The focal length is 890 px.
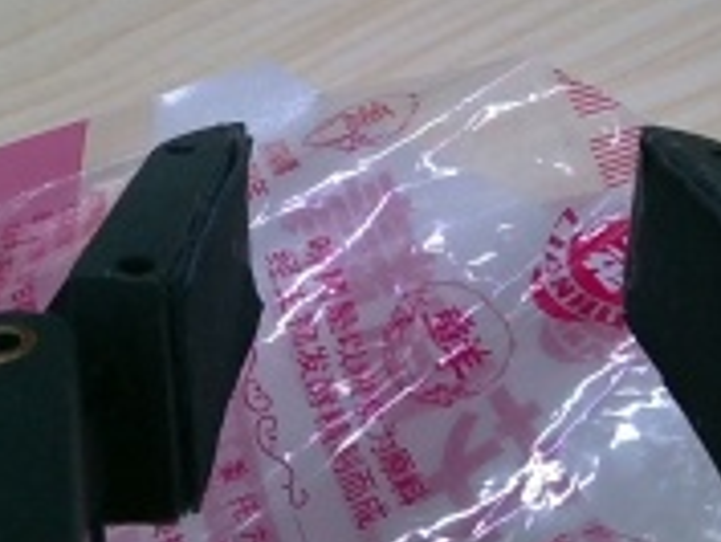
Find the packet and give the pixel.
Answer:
[421,385]

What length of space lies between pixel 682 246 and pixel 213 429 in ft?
0.17

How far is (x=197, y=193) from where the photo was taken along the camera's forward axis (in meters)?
0.09

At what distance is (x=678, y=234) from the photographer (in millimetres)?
94

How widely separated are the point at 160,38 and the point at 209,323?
14.2 centimetres

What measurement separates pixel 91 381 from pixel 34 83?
0.14 meters

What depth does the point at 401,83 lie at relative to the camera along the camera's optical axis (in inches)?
7.93

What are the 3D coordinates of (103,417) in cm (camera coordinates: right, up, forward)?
(-2.2, -1.3, 7.9)

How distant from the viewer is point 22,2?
0.22 meters

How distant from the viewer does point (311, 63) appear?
20.6 centimetres

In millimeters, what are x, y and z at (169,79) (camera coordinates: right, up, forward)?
(-44, 44, 203)

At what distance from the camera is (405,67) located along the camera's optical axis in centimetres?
20.4

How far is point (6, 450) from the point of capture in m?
0.06

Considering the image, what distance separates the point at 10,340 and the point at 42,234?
3.54 inches

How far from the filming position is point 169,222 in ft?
0.28

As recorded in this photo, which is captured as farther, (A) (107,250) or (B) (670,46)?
(B) (670,46)
